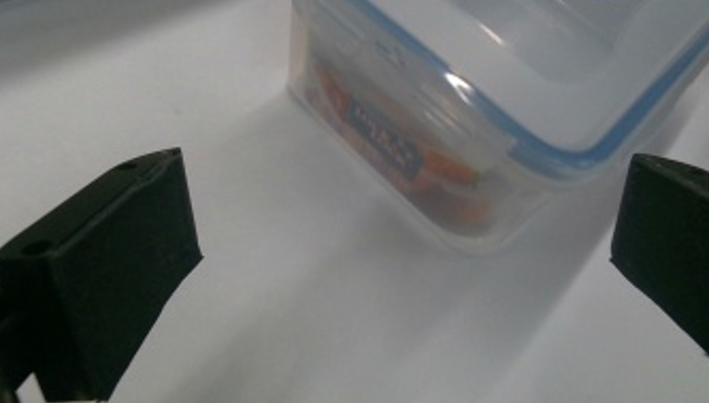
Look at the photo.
Question: How far from the surface at (107, 92) is the surface at (507, 205) (centimetres)?
Answer: 15.7 centimetres

Question: How far from the surface at (356, 231) is the surface at (116, 79) (centimetres)?
Answer: 11.4 centimetres

Question: How far from the surface at (239, 299) is the surface at (156, 28) (centimetres)?
Answer: 13.1 centimetres

Question: what depth is the surface at (680, 301) at
(in centimetres)
Answer: 7.7 centimetres

Question: Seen from the camera, which is farther off, the surface at (507, 205) or the surface at (156, 28)?
Answer: the surface at (156, 28)

Question: Check if the surface at (239, 299) is closer to camera than the surface at (107, 92).
Answer: yes

